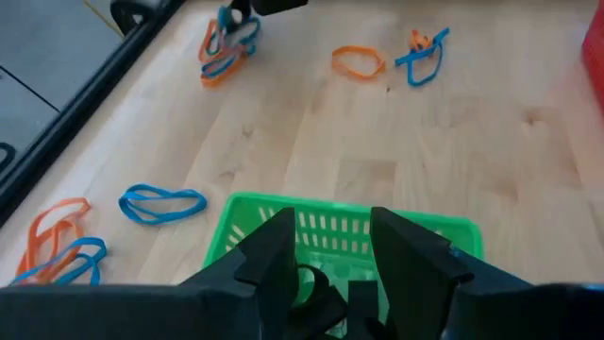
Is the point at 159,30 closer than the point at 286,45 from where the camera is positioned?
No

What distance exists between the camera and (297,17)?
416mm

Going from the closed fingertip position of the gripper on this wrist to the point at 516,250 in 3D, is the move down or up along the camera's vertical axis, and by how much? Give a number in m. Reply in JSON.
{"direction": "down", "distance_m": 0.035}

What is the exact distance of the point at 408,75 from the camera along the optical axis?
1.054 ft

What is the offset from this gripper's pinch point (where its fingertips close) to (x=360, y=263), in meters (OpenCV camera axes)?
(0.030, 0.046, 0.109)

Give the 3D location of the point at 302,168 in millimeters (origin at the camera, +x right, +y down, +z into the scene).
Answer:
(-2, -4, 274)

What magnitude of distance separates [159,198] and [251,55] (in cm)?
21.1

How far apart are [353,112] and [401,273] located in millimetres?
240

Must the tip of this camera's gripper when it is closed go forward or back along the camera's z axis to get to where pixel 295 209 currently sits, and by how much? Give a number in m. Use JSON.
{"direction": "forward", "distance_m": 0.085}

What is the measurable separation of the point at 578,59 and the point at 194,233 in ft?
1.323

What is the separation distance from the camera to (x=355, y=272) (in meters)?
0.215

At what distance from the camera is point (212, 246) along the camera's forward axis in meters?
0.181

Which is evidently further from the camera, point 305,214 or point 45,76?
point 45,76

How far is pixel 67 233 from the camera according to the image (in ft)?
0.868

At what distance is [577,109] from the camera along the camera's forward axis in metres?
0.271

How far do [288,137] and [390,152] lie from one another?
9.7 centimetres

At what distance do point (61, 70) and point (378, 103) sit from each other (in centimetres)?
241.4

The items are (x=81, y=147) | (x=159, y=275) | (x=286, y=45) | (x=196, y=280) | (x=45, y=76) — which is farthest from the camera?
(x=45, y=76)

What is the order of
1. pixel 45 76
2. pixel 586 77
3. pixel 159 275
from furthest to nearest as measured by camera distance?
pixel 45 76
pixel 586 77
pixel 159 275

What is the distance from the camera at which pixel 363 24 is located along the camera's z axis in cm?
38.7

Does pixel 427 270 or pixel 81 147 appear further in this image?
pixel 81 147

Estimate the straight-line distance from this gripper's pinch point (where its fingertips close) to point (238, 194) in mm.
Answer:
104

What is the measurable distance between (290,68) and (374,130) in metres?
0.135

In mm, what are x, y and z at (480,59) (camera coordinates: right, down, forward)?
(188, -121, 324)

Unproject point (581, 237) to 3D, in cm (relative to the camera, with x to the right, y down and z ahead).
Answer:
(19.3, 4.5, 21.1)

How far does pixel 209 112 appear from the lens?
33.1cm

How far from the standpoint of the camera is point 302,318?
0.183 meters
